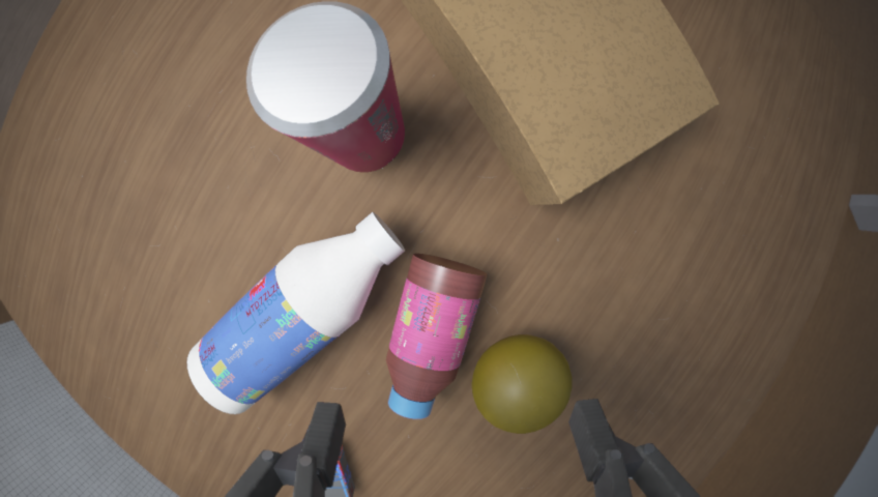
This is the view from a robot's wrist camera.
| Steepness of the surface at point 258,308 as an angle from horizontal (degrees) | 32° |
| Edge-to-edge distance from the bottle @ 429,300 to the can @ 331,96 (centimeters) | 5.9 cm |
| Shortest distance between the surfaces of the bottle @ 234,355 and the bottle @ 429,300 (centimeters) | 0.6 cm |
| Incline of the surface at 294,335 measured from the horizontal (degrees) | 21° |
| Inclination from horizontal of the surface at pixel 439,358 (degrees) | 16° |
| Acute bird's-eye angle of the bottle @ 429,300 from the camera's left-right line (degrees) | 75° |
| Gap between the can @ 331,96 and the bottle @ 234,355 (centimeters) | 2.7 cm |
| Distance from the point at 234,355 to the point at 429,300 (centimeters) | 12.3 cm |
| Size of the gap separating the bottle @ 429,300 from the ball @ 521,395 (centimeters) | 1.0 cm |
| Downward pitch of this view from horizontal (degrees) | 83° |
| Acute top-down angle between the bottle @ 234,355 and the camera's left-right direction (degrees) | 39° |
